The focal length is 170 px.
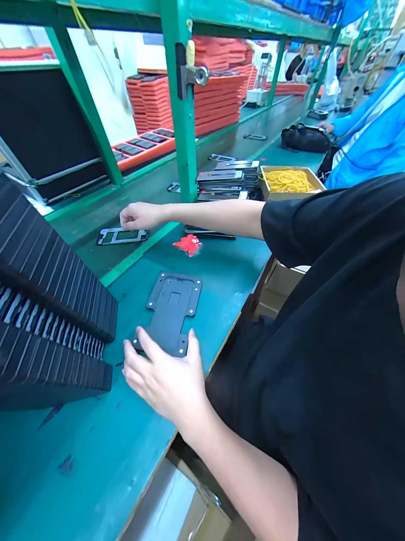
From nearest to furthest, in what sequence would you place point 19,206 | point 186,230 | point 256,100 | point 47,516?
point 19,206 < point 47,516 < point 186,230 < point 256,100

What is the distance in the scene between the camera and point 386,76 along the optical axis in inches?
58.20

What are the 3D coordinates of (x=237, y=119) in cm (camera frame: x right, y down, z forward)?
(29.2, -127.0, 143.6)

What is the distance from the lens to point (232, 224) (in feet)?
1.358

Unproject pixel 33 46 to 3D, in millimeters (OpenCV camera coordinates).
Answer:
(-1172, -1556, 1184)

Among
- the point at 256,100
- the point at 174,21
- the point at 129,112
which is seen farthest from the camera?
the point at 129,112

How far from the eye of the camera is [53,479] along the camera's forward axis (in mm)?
236

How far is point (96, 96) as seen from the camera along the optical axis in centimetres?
175.5

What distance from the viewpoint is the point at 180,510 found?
0.395m

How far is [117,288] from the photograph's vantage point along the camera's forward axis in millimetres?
424

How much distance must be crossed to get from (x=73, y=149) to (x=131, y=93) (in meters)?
1.904

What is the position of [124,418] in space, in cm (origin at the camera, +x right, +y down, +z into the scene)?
(-12.6, 24.0, 27.7)

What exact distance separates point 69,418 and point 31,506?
0.289ft

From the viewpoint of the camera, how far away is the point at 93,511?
0.219 meters

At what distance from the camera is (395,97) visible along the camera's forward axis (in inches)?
38.74

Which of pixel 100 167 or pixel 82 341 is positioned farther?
pixel 100 167

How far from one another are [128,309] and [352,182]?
1598mm

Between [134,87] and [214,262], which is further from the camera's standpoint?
[134,87]

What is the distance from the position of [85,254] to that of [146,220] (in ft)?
0.778

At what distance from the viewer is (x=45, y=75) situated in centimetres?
47.9

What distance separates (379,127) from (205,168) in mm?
1034

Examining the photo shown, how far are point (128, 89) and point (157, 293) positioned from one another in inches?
99.58

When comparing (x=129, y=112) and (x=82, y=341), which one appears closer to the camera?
(x=82, y=341)
